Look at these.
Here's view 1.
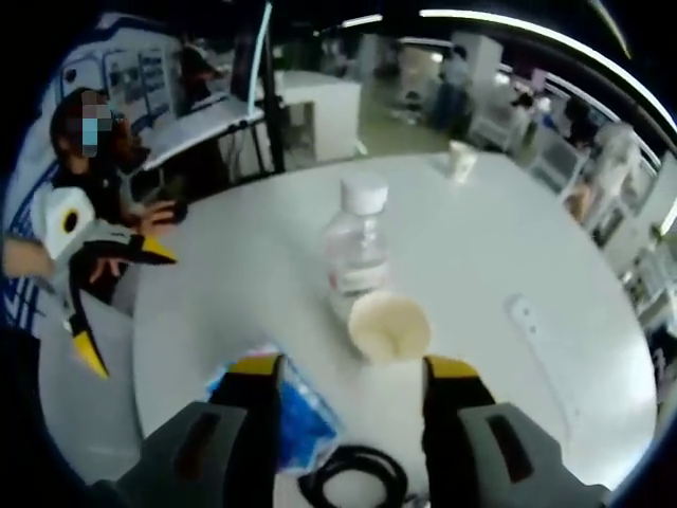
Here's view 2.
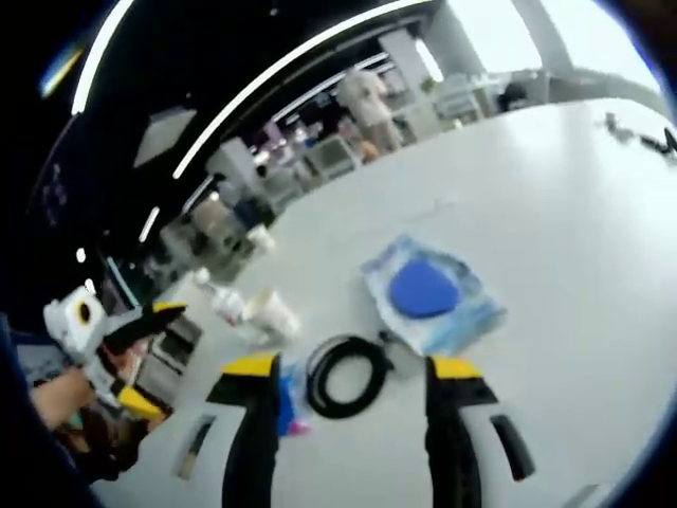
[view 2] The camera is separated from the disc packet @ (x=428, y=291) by 10.6 inches.
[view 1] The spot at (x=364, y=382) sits 8.7 inches from the camera.
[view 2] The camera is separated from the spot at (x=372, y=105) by 80.3 inches.
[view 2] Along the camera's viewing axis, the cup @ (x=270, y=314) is 12.8 inches out.
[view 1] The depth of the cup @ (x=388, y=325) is 8.1 inches.
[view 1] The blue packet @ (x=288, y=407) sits 7.2 inches from the camera.
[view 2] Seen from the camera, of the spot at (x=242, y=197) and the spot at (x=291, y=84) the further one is the spot at (x=291, y=84).
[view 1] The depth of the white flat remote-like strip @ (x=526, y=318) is 10.5 inches.
